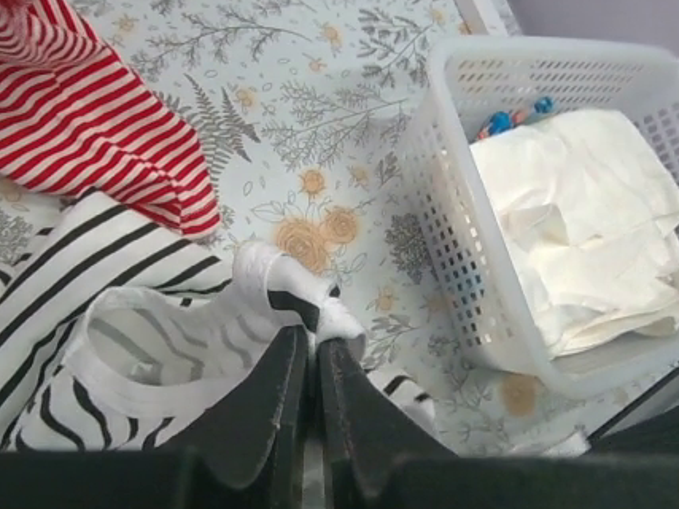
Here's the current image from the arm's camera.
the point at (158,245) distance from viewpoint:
36cm
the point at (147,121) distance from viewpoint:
39cm
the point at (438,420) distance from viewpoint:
47cm
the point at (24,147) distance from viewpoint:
35cm
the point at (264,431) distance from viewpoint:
8cm
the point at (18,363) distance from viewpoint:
29cm
